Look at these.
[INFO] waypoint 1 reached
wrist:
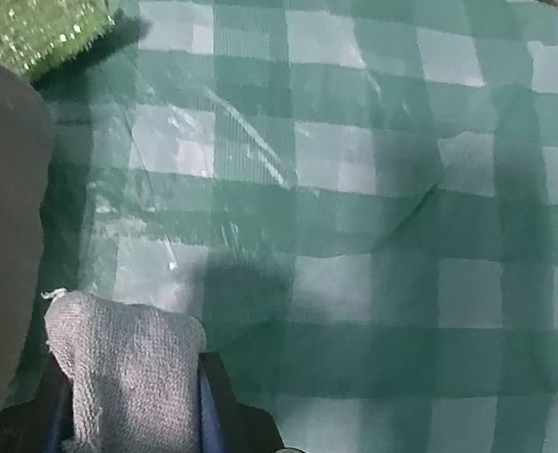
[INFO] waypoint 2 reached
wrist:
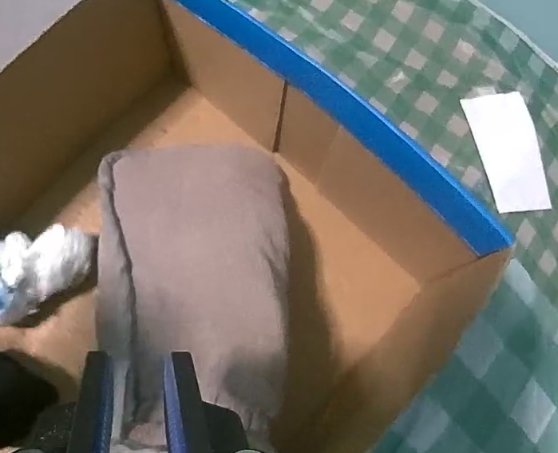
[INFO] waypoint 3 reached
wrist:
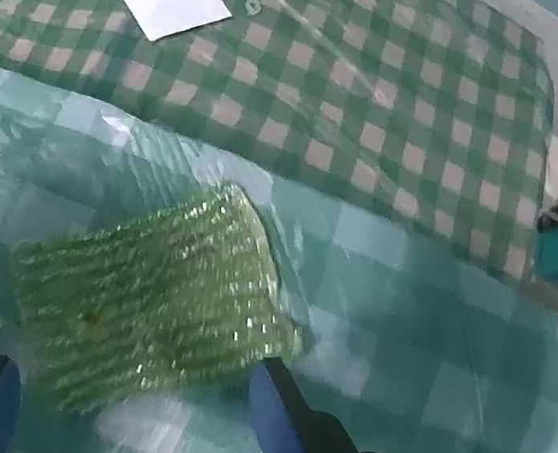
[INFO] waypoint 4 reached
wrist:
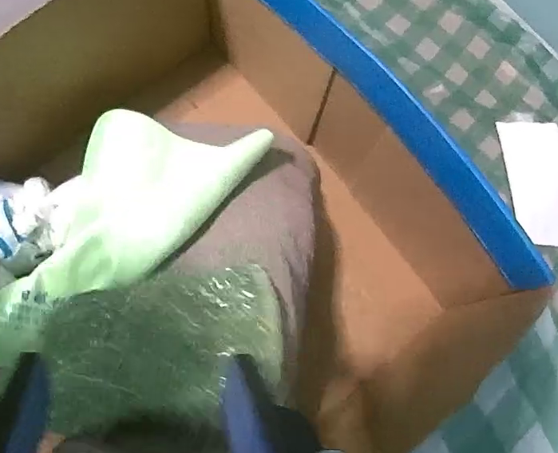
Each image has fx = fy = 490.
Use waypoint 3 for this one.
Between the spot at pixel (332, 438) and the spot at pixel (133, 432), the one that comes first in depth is the spot at pixel (332, 438).
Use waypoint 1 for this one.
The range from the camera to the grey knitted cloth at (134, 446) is 98 millimetres.
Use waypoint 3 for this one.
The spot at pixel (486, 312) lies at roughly 225 millimetres from the camera.
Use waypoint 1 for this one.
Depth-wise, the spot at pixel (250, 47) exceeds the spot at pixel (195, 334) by 95 millimetres.
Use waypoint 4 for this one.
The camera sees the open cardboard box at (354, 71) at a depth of 200 millimetres.
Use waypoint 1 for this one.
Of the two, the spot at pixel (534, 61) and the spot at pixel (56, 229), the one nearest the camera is the spot at pixel (56, 229).
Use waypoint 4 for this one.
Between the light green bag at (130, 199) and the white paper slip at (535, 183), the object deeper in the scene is the white paper slip.
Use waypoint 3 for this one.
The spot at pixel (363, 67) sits 632 millimetres from the camera.
